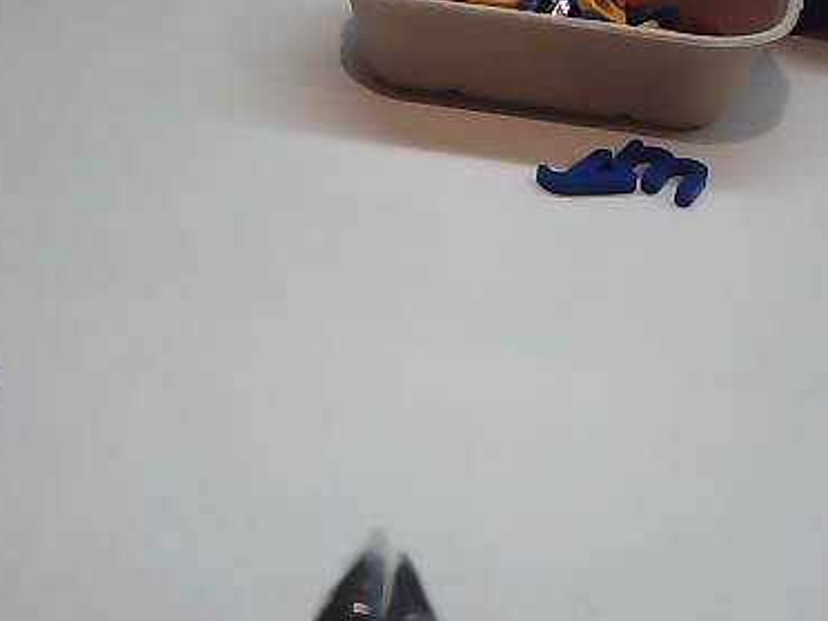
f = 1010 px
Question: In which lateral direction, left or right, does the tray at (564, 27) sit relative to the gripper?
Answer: right

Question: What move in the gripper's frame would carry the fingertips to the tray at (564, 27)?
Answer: 35 mm to the right / 62 mm down / 288 mm forward

